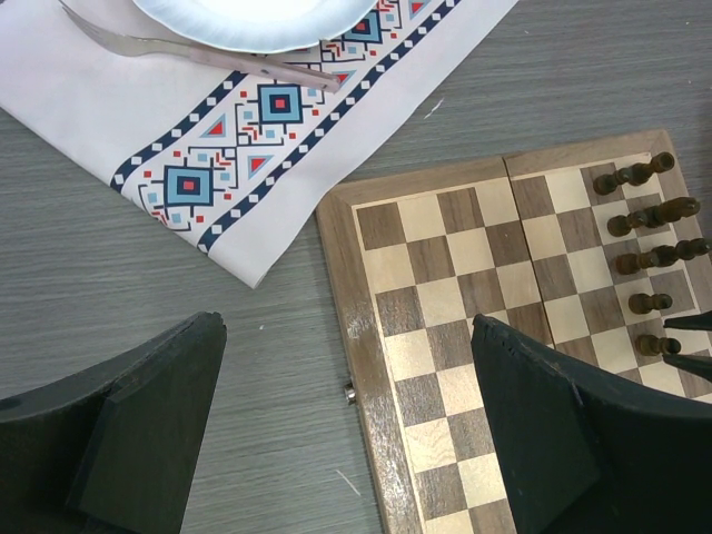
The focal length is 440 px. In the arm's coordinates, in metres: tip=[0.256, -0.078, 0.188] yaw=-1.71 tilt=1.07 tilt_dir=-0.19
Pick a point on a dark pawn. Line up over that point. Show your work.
Dark pawn: pixel (641, 303)
Spot straight below the gripper: (328, 338)
Offset right in the picture ≈ 0.222 m
Offset up in the picture ≈ 0.024 m
Picture right, in the arm's axes = (cos(yaw), sin(yaw)) = (cos(-1.71), sin(-1.71)) = (-0.139, -0.990)
Picture up, in the arm's axes = (-sin(yaw), cos(yaw)) = (0.990, -0.139)
Move = offset right × picture right + offset up × picture up = 0.222 × (-0.139, -0.990) + 0.024 × (0.990, -0.139) = (-0.007, -0.223) m
Target = tip + move = (0.256, -0.078) + (-0.007, -0.223) = (0.249, -0.301) m
Length of the move = √((-0.007)² + (-0.223)²) = 0.223 m
Lined up before the move (within 0.02 m)? 0.223 ≥ 0.02, so no
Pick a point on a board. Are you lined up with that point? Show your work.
Board: pixel (501, 238)
Spot straight below the gripper: (328, 338)
Offset right in the picture ≈ 0.122 m
Offset up in the picture ≈ 0.071 m
Picture right, in the arm's axes = (cos(yaw), sin(yaw)) = (cos(-1.71), sin(-1.71)) = (-0.139, -0.990)
Picture up, in the arm's axes = (-sin(yaw), cos(yaw)) = (0.990, -0.139)
Move = offset right × picture right + offset up × picture up = 0.122 × (-0.139, -0.990) + 0.071 × (0.990, -0.139) = (0.053, -0.131) m
Target = tip + move = (0.256, -0.078) + (0.053, -0.131) = (0.309, -0.209) m
Length of the move = √(0.053² + (-0.131)²) = 0.141 m
Lined up (within 0.02 m)? 0.141 ≥ 0.02, so no
